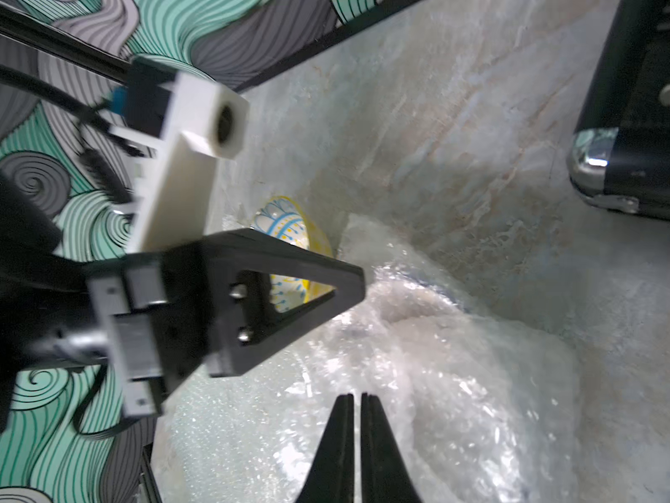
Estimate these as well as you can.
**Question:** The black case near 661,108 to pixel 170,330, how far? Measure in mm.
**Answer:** 189

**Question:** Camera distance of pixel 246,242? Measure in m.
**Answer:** 0.143

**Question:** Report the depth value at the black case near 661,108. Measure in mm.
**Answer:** 83

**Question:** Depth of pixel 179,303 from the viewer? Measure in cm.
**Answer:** 12.5

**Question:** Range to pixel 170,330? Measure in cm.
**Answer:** 12.1

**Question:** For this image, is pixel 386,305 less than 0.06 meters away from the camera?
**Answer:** No.

